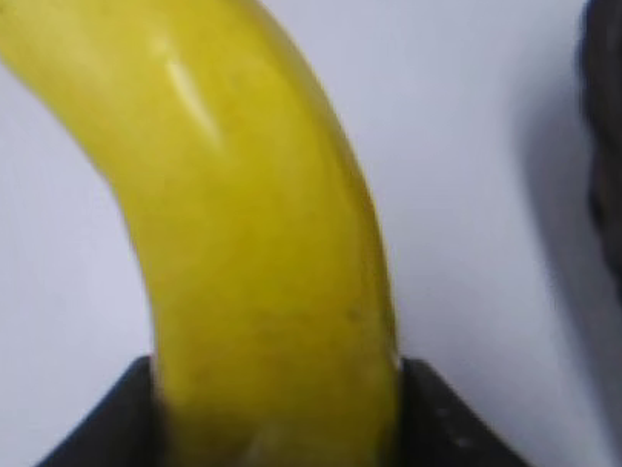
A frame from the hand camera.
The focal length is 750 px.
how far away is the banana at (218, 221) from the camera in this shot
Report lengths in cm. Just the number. 8.5
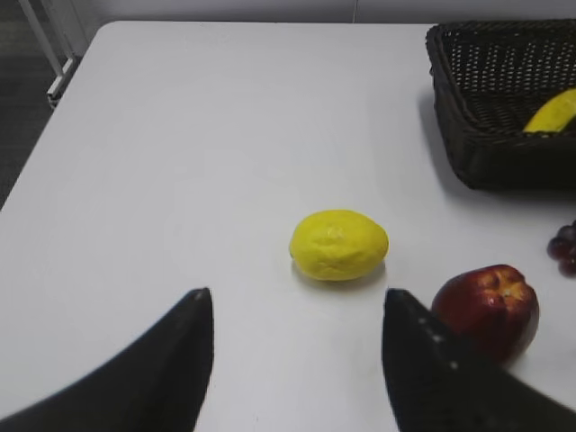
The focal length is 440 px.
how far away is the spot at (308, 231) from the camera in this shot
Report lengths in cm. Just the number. 36.4
